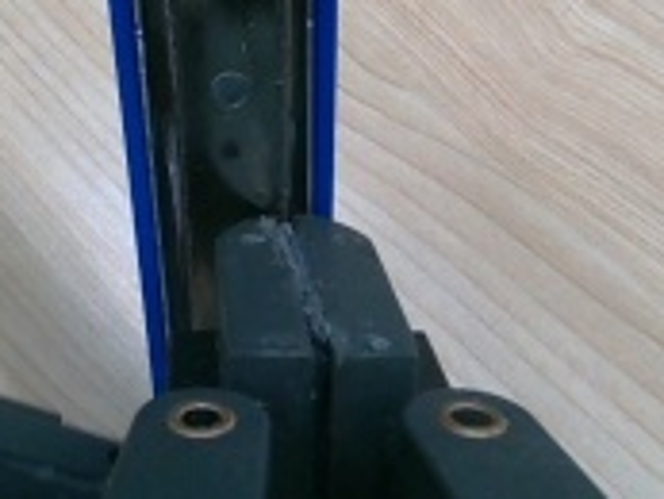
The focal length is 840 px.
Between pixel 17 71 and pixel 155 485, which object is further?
pixel 17 71

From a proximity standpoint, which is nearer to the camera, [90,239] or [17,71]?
[90,239]

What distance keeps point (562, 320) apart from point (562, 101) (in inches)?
2.51

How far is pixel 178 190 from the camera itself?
0.354ft

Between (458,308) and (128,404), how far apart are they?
76 millimetres

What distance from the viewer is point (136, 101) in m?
0.100

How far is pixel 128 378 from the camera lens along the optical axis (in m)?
0.175

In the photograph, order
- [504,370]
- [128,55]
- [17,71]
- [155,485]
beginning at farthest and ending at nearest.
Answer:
[17,71], [504,370], [128,55], [155,485]

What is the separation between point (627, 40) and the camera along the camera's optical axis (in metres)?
0.239

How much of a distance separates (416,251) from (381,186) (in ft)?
0.064

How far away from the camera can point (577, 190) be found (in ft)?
0.695

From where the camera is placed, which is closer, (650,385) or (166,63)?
(166,63)

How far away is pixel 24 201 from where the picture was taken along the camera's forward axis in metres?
0.194

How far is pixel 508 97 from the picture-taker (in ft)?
0.738

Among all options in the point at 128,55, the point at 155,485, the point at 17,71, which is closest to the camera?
the point at 155,485

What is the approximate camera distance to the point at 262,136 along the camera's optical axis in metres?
0.105

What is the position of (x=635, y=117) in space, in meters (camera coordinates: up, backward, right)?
(0.034, -0.225, 0.077)

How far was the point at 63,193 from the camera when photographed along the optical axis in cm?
19.7

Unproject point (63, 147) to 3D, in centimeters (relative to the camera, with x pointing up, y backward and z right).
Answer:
(2.6, -20.3, -6.8)

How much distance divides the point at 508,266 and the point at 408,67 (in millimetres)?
63

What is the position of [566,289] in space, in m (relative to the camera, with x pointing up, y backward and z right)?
(-0.009, -0.198, 0.052)
